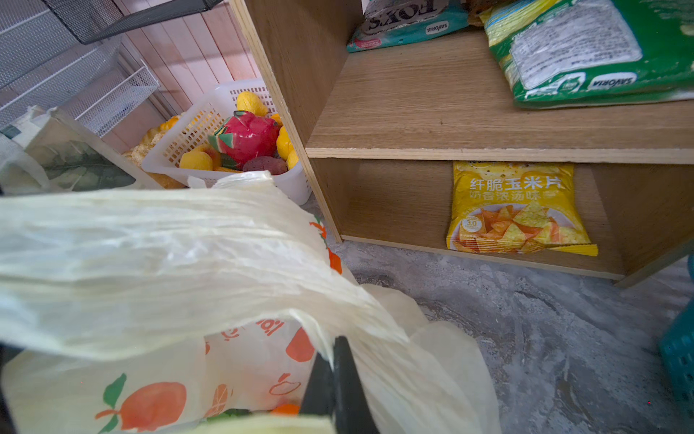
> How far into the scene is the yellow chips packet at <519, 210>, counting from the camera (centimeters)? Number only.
27.8
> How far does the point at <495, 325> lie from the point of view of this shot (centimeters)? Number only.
26.0
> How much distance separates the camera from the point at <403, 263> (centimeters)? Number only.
32.5
